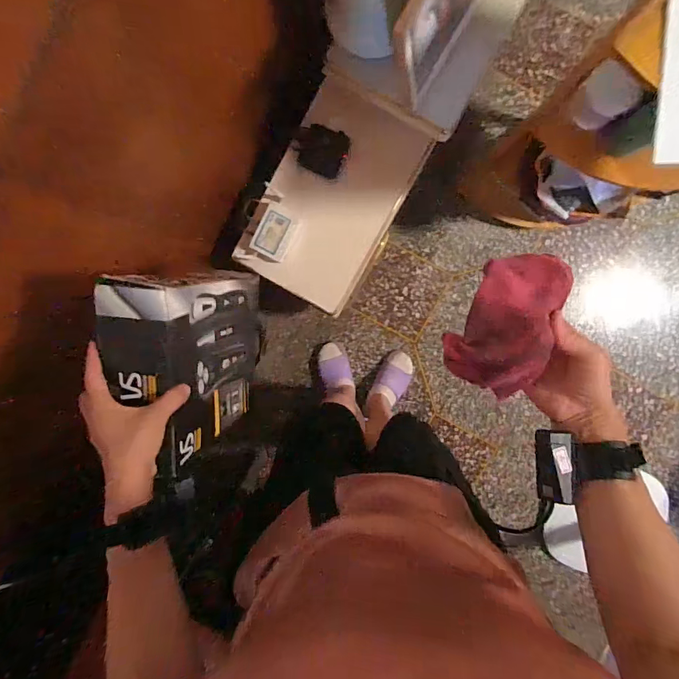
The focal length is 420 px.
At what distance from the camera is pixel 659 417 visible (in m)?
1.481

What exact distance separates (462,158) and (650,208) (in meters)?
0.682

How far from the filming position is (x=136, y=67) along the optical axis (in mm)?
822

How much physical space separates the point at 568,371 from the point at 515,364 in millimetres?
56

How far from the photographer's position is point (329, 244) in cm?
115.9

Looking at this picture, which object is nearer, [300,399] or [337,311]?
[337,311]

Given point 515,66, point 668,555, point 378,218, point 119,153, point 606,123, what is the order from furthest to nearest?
point 515,66 > point 378,218 > point 119,153 > point 606,123 > point 668,555

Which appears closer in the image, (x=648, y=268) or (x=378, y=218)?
(x=378, y=218)

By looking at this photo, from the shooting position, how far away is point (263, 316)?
1.448 m

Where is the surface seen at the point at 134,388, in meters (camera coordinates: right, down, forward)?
(-0.246, 0.059, 0.508)

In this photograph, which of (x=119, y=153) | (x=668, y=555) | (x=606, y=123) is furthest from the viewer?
(x=119, y=153)

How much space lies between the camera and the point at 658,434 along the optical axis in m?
1.483

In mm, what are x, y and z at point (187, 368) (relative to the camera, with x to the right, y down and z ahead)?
(-192, 36, 533)

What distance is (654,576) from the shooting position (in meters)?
0.370

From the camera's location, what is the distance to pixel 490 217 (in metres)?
1.398

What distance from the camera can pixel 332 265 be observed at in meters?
1.172

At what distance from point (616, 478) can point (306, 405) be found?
1133mm

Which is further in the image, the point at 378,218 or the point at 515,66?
the point at 515,66

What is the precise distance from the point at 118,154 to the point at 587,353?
88.9cm

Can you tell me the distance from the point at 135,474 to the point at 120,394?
0.342ft

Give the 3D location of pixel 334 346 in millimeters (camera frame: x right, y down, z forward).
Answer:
(-19, 25, 1450)

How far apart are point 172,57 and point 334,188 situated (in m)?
0.456

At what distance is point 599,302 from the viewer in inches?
56.94
